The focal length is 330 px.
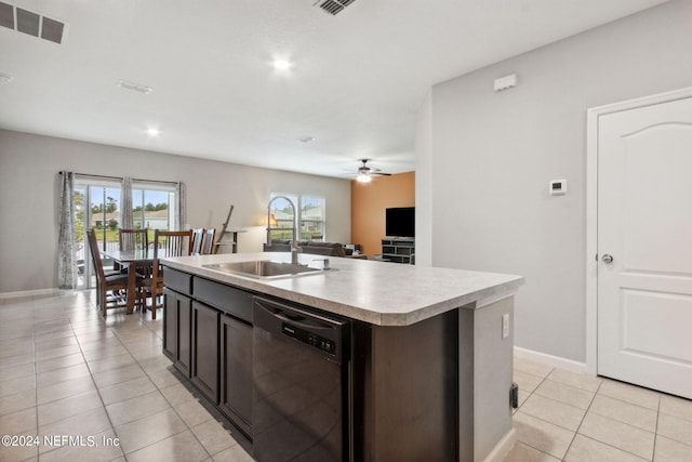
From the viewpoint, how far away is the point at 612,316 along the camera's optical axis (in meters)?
2.48

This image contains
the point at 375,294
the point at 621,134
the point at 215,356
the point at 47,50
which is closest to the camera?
the point at 375,294

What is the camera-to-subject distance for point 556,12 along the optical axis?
2.37 metres

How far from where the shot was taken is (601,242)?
2516 mm

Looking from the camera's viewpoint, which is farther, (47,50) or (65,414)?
(47,50)

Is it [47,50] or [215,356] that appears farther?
[47,50]

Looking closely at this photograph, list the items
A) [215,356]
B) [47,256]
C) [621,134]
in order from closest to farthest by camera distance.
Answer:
[215,356] < [621,134] < [47,256]

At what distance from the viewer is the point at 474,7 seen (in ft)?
7.64

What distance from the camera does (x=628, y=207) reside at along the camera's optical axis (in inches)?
94.9

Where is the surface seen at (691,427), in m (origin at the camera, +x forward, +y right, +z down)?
(1.90, 1.99, 1.13)

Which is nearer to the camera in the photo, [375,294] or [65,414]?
[375,294]

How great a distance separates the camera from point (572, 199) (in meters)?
2.65

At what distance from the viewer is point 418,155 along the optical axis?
4250 millimetres

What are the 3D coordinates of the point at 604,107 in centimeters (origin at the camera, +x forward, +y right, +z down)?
(248, 195, -93)

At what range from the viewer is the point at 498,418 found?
1.62 meters

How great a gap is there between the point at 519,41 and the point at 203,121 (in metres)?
4.06

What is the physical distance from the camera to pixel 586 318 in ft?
8.46

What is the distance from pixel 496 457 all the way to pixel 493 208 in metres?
2.10

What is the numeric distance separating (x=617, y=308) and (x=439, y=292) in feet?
6.70

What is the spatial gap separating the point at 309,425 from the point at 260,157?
6610mm

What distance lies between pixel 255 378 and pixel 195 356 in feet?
2.86

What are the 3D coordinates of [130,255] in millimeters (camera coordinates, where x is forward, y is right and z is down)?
(4523, -2960, 341)

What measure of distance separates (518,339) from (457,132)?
2.05 meters
